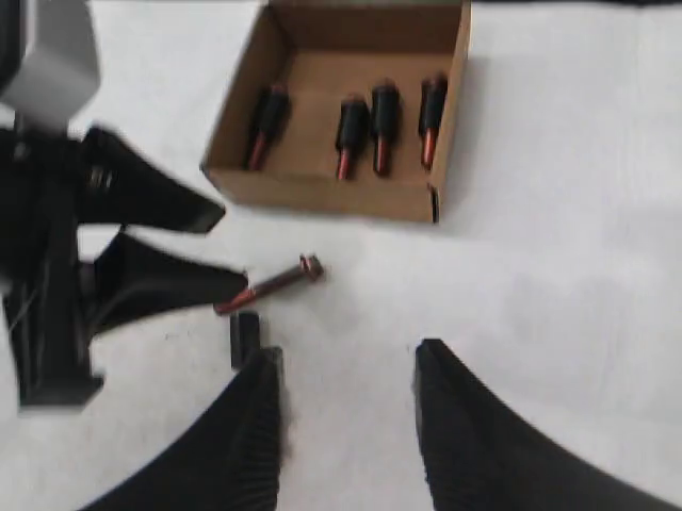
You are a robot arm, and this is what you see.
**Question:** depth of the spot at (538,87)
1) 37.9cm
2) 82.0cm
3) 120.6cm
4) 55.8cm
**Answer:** 1

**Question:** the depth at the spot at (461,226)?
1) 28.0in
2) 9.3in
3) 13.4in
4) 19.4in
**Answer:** 3

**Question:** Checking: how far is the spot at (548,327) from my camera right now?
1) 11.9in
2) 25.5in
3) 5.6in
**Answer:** 1

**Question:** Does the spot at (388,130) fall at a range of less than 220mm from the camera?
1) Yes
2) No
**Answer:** 2

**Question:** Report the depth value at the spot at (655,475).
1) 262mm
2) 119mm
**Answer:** 1

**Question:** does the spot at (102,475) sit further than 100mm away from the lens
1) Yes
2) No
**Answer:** 1

